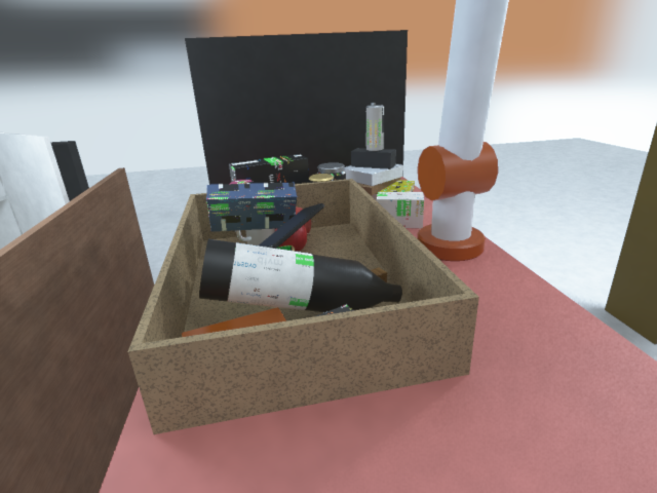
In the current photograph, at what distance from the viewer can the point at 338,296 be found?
59.4 cm

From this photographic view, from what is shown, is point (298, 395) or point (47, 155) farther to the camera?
point (47, 155)

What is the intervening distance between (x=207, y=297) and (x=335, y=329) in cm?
21.1

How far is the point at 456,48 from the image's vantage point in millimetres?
700

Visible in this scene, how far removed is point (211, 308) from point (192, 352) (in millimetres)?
278

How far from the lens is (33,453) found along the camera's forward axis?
0.744 metres

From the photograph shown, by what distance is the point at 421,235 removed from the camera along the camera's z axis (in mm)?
881

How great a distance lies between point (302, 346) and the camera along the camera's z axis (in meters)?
0.460

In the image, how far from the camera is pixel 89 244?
1057mm

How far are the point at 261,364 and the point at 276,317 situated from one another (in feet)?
0.408

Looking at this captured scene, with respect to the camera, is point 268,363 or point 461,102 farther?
point 461,102

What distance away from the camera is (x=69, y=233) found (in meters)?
0.958

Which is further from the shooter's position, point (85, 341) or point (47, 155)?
point (47, 155)

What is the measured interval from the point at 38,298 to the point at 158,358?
1.827 ft

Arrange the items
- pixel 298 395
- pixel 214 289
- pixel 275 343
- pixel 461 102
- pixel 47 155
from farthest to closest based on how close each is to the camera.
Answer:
pixel 47 155 > pixel 461 102 > pixel 214 289 > pixel 298 395 > pixel 275 343

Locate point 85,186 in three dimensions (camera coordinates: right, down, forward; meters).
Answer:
(-1.508, -0.373, 2.487)

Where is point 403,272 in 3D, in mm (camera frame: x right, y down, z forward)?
(132, 46, 700)

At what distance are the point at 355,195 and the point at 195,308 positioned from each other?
1.508 feet

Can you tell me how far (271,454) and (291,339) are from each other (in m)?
0.124

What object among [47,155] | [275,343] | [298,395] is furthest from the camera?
[47,155]

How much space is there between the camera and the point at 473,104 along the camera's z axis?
723 millimetres

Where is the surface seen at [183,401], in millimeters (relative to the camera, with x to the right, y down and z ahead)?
(-165, 176, 456)

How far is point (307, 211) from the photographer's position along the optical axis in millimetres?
770
